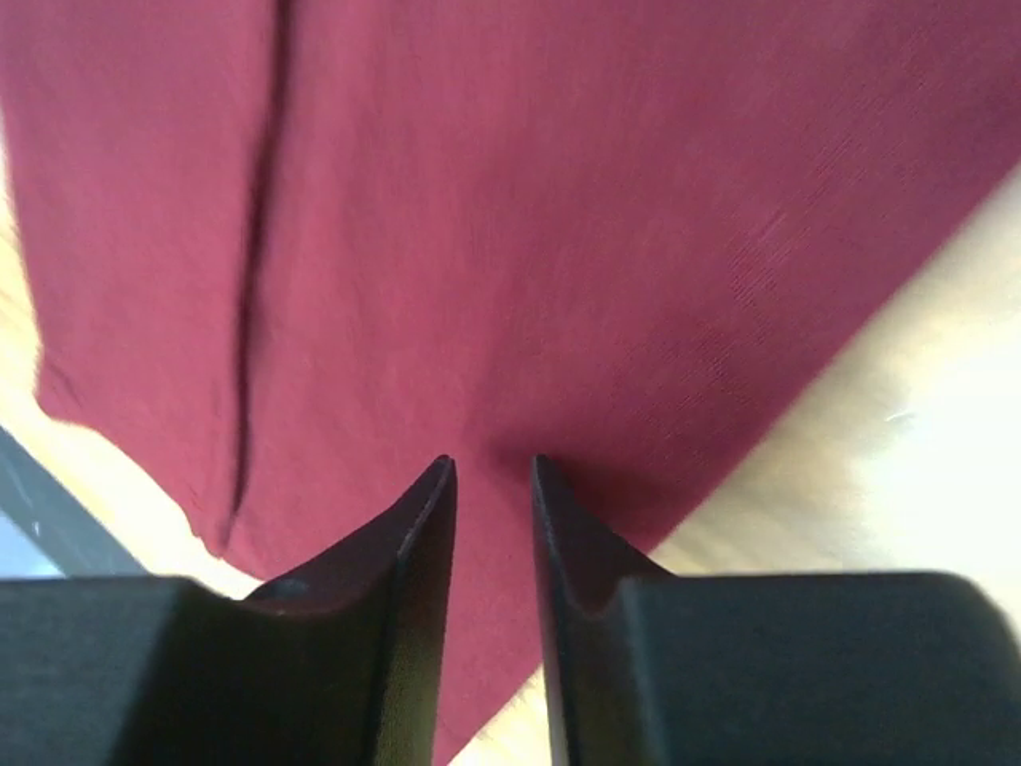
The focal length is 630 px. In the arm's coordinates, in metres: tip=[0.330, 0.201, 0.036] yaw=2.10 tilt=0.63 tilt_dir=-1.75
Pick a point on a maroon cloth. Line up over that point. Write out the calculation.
Maroon cloth: pixel (583, 232)
Spot straight below the gripper: (517, 443)
Gap right in the image ≈ 0.016 m
Gap up in the image ≈ 0.055 m
Image right, in the arm's axes = (cos(yaw), sin(yaw)) = (cos(2.10), sin(2.10)) = (-0.505, 0.863)
Image up, in the arm's axes = (-sin(yaw), cos(yaw)) = (-0.863, -0.505)
Move = gap right × image right + gap up × image up = 0.016 × (-0.505, 0.863) + 0.055 × (-0.863, -0.505) = (-0.056, -0.014) m
Goal = tip + move = (0.330, 0.201) + (-0.056, -0.014) = (0.274, 0.187) m
Distance to move = √((-0.056)² + (-0.014)²) = 0.058 m
Lined up already (within 0.02 m)? 0.058 ≥ 0.02, so no
